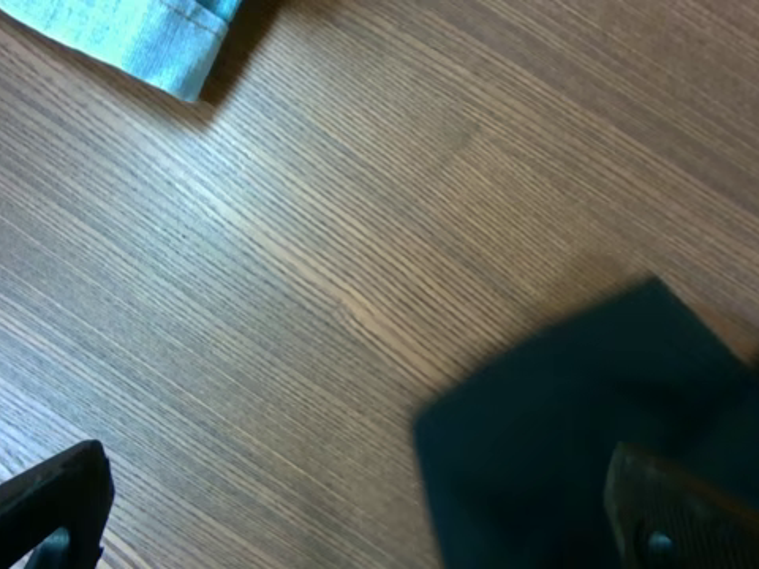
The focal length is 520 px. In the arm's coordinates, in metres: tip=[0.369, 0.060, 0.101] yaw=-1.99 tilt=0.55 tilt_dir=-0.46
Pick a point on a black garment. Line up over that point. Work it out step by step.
Black garment: at (626, 376)
Where the gripper would land: (353, 394)
Offset right in the picture ≈ 0.113 m
Offset up in the picture ≈ 0.008 m
Picture right, in the arm's axes = (cos(yaw), sin(yaw)) = (cos(-1.99), sin(-1.99)) = (-0.407, -0.913)
Picture up, in the arm's axes = (-sin(yaw), cos(yaw)) = (0.913, -0.407)
Move = offset right * picture right + offset up * picture up = 0.113 * (-0.407, -0.913) + 0.008 * (0.913, -0.407) = (-0.039, -0.106) m
New position = tip + move = (0.369, 0.060) + (-0.039, -0.106) = (0.330, -0.046) m
Length of the move = sqrt((-0.039)^2 + (-0.106)^2) = 0.113 m
Lined up already (within 0.02 m)? 0.113 >= 0.02, so no
